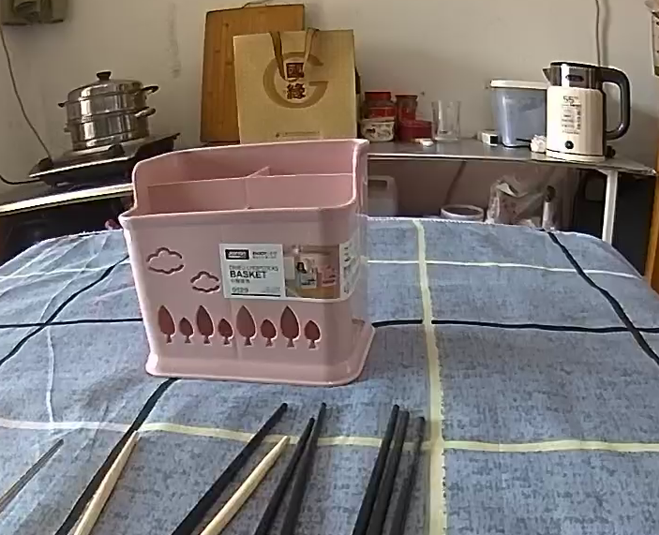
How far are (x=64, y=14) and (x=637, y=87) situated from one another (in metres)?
1.85

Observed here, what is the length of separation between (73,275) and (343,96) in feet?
3.42

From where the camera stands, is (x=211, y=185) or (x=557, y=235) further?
(x=557, y=235)

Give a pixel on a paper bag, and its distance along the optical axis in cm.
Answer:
[295, 81], 148.0 cm

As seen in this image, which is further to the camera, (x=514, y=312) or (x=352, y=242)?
(x=514, y=312)

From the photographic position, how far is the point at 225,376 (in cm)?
36.3

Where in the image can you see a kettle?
[586, 110]

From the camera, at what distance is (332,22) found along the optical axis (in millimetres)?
1672

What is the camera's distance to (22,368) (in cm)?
39.5

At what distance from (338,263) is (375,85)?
58.84 inches

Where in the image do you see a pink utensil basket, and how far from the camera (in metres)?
[258,269], 0.339 metres

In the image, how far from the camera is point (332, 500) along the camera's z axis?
0.25 metres

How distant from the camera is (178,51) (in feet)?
5.72

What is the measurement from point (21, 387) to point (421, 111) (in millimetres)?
1537

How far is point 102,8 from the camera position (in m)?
1.71

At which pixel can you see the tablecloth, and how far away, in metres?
[647,523], 0.214 metres

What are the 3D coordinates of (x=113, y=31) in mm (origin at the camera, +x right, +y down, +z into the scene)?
(-690, -831, 1734)

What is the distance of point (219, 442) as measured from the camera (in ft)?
0.96

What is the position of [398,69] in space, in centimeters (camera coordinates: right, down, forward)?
(20.7, -61.3, 168.8)

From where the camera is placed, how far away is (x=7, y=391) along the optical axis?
1.172 ft

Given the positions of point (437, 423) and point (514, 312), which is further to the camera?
point (514, 312)
